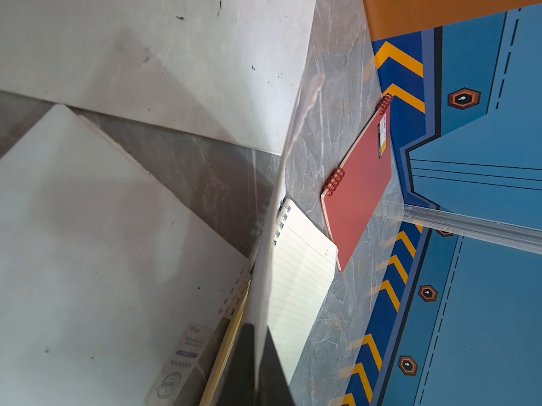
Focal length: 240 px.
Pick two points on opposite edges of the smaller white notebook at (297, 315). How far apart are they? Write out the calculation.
Real span ≈ 24.0 cm
Edge pixels: (290, 379), (308, 219)
Span in pixels = √((308 - 290)² + (379 - 219)²) = 161 px
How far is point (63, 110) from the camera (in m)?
0.117
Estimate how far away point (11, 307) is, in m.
0.117
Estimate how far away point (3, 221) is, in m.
0.110
